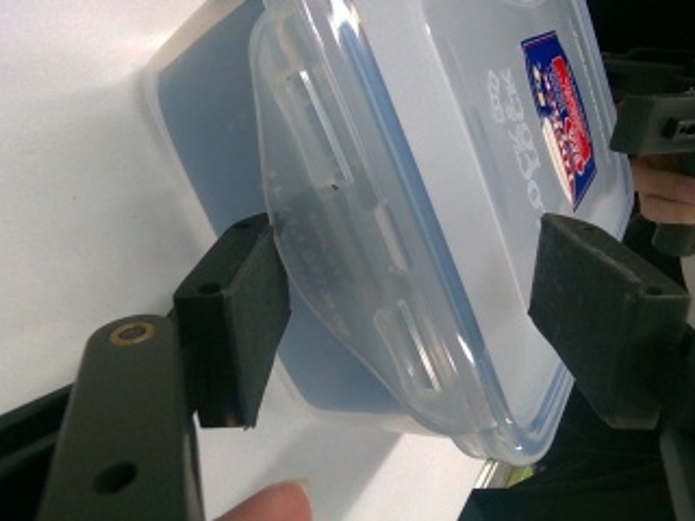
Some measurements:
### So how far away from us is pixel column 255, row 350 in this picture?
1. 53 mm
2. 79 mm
2.

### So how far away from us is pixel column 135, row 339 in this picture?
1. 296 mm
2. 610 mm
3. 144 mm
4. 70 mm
4.

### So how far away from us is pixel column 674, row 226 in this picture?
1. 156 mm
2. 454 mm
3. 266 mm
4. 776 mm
3.

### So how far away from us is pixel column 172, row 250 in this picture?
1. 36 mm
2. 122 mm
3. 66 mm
2.

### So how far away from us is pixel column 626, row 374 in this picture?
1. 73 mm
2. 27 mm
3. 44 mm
1.

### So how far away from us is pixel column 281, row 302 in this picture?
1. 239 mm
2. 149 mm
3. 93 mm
3.

